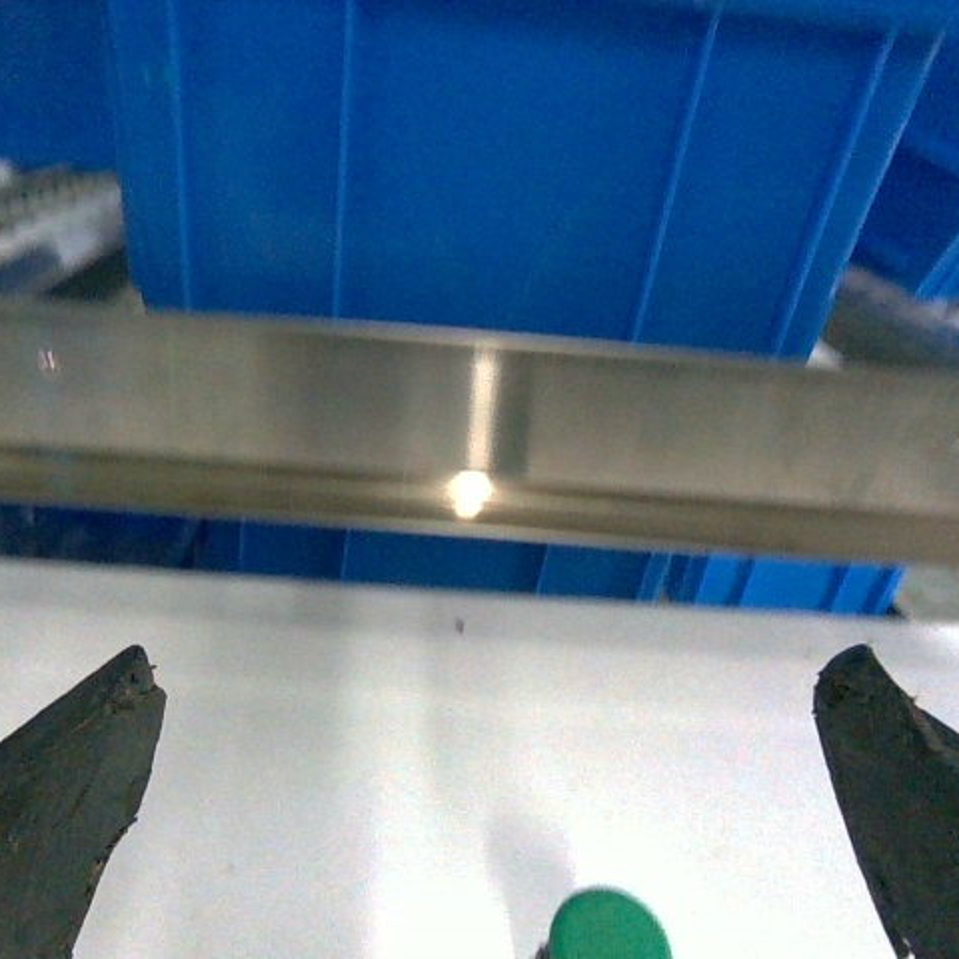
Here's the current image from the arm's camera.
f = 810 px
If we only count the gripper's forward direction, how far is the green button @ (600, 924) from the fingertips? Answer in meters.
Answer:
Close to 0.068m.
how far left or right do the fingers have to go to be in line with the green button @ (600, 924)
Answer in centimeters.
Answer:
It's 4.7cm right.
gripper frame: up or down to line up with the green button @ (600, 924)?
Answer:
The gripper should go down.
